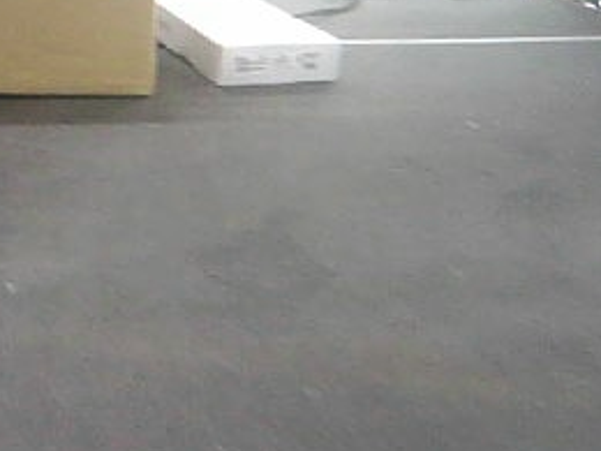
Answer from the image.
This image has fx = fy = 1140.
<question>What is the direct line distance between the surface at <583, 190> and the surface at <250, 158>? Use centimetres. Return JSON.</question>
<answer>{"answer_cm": 25.9}</answer>
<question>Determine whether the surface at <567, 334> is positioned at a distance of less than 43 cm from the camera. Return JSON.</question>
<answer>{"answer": false}</answer>
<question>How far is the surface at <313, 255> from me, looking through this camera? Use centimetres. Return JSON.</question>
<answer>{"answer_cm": 74.1}</answer>
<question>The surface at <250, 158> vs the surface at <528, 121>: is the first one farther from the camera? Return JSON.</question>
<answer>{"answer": false}</answer>
